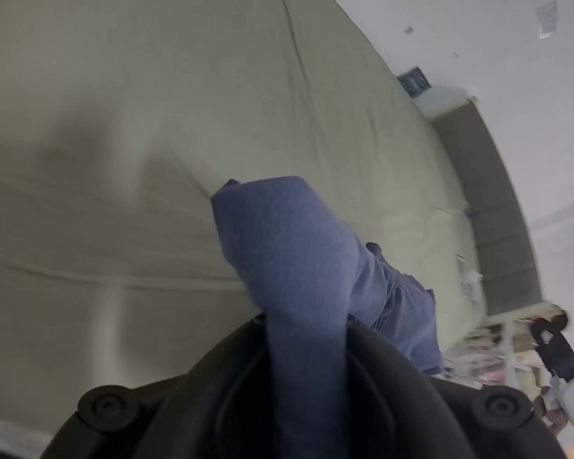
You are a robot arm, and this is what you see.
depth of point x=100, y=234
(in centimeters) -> around 14.7 centimeters
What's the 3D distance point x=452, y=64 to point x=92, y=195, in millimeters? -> around 1442 millimeters
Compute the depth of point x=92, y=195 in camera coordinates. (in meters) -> around 0.148 meters
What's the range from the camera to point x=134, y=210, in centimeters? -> around 16.8 centimeters
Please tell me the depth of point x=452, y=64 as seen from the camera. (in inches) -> around 36.1 inches
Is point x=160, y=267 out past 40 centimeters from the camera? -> nope
